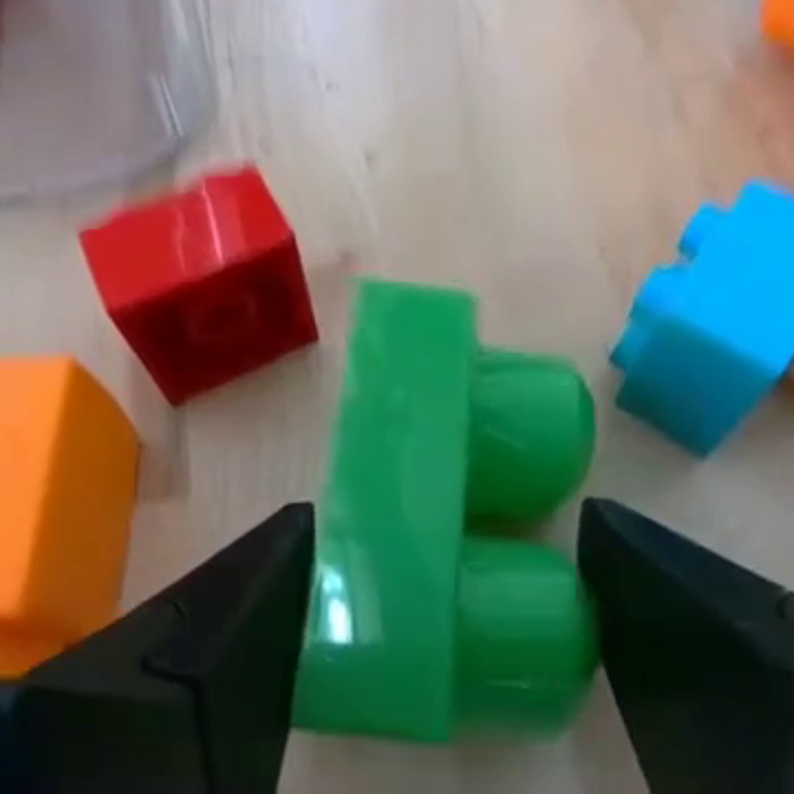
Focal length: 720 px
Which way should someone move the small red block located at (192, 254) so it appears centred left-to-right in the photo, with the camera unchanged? right
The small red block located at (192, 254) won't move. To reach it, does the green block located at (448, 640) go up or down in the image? up
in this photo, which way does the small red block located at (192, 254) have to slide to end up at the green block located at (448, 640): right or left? right
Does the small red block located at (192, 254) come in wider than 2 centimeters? yes
